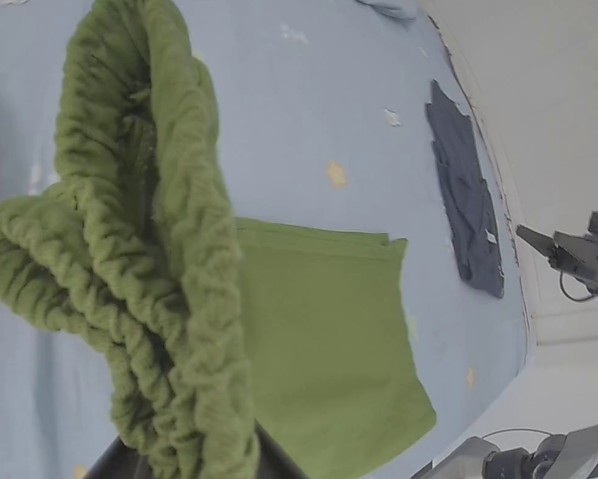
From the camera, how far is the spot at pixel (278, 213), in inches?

I'd estimate 13.6in.

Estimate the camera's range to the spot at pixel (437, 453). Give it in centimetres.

Depth: 45.9cm.

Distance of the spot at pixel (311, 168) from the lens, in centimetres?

Somewhere near 39.7cm.

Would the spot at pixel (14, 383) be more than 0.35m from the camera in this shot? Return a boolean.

False

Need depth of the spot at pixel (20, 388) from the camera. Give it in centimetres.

15.4cm, roughly.

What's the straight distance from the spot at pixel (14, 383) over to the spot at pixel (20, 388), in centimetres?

Estimated: 0.6cm.

